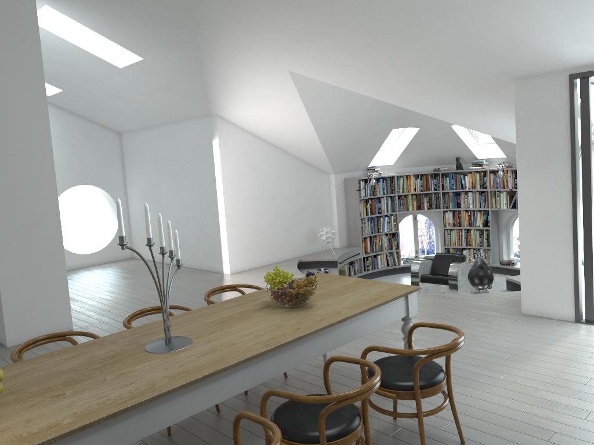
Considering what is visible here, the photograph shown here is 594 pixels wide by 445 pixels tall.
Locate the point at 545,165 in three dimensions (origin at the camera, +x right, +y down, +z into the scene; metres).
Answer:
(2.47, -0.41, 5.11)

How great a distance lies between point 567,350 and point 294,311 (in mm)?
2594

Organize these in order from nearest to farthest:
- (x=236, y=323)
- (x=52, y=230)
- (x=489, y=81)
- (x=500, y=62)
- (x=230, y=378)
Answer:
(x=230, y=378) → (x=236, y=323) → (x=500, y=62) → (x=489, y=81) → (x=52, y=230)

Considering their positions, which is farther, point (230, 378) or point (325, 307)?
point (325, 307)

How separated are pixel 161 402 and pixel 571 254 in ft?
14.1

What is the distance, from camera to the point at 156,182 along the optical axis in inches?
386

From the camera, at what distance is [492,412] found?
346 centimetres

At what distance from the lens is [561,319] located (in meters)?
5.17

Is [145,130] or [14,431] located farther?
[145,130]

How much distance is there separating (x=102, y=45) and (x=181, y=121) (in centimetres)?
215

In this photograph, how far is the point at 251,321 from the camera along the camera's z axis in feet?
10.5

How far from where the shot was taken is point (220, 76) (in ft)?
22.2

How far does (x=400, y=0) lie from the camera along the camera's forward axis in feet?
14.5

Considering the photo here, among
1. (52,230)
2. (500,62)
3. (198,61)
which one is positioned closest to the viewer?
(500,62)

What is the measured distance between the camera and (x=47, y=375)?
257 centimetres

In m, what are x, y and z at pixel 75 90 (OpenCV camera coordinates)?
(-3.72, -1.95, 8.62)

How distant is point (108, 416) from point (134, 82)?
639 centimetres

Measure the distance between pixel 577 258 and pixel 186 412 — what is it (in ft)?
13.7

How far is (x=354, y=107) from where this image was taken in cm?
788

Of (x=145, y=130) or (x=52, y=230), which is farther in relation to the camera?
(x=145, y=130)

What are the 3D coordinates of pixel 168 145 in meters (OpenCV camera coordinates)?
(-2.34, -1.12, 9.36)

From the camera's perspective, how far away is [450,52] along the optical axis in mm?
5024

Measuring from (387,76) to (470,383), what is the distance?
3391 millimetres
